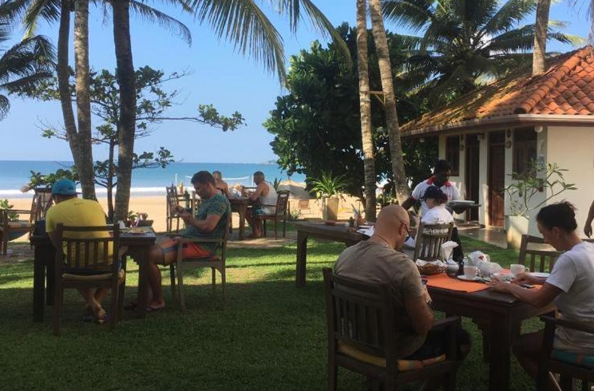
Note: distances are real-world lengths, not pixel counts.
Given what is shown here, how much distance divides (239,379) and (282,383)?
1.05ft

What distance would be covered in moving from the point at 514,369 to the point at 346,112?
1362 centimetres

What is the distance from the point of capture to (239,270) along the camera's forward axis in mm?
8968

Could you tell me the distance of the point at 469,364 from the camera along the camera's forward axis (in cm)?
472

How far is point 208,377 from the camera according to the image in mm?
4479

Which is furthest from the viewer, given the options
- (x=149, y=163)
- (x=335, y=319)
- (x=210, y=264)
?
(x=149, y=163)

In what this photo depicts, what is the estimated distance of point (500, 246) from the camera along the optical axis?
11.4 m

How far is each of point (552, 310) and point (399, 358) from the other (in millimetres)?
1189

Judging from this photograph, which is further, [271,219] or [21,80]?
[21,80]

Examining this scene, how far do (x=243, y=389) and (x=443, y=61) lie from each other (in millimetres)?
16791

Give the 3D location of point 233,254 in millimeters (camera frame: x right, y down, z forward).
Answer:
(-1091, 1014, 10666)

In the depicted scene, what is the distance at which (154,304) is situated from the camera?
21.3 ft

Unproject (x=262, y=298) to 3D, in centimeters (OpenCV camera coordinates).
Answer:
(-39, 118, 702)

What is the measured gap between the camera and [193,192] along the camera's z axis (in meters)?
15.4

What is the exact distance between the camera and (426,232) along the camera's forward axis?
5.57m

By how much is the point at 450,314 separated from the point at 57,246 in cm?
341

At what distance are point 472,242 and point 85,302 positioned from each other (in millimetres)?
7685

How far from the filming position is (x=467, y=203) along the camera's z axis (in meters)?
7.29

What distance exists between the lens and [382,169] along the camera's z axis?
19.1m

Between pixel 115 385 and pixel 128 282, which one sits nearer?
pixel 115 385

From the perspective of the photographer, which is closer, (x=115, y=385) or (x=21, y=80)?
(x=115, y=385)

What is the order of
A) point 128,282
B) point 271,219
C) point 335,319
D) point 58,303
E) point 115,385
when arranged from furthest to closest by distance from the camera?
point 271,219 > point 128,282 > point 58,303 > point 115,385 > point 335,319

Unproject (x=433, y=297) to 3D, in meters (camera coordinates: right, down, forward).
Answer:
(0.84, 0.63, 3.73)
